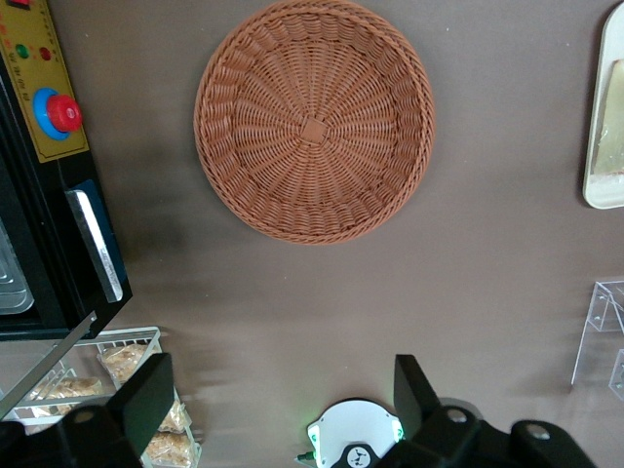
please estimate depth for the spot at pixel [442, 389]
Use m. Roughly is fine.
Somewhere near 0.70 metres.
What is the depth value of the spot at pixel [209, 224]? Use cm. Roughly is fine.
Maybe 57 centimetres.
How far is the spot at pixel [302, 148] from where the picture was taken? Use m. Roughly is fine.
0.51 metres from the camera.
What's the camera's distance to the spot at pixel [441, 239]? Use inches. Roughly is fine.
Approximately 23 inches.
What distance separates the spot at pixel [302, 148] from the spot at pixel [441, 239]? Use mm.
They're about 250 millimetres apart.
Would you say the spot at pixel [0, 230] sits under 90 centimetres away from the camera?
yes
